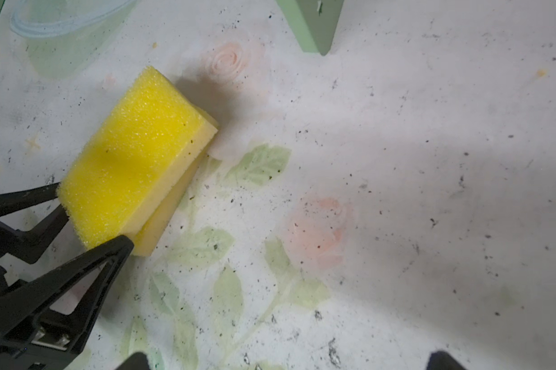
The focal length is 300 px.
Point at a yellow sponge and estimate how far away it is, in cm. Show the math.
Position in the image: (154, 134)
Opposite edges: (77, 232), (184, 97)
Size in pixels = √((184 − 77)² + (232 − 97)²) = 172 px
True size ≈ 11.6 cm
Distance = focal length × true size ÷ size in pixels = 300 × 11.6 ÷ 172 = 20.2 cm
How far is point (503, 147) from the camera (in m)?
0.17
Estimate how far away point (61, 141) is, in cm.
31.3
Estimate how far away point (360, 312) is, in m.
0.18
